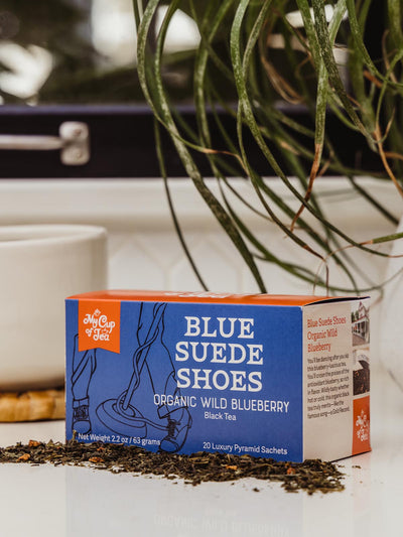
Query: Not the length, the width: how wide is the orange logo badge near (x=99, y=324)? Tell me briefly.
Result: 2.4 cm or so.
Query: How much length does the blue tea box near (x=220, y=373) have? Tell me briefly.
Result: 17.4 cm, roughly.
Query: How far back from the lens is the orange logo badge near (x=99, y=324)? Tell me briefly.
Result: Approximately 72.1 cm.
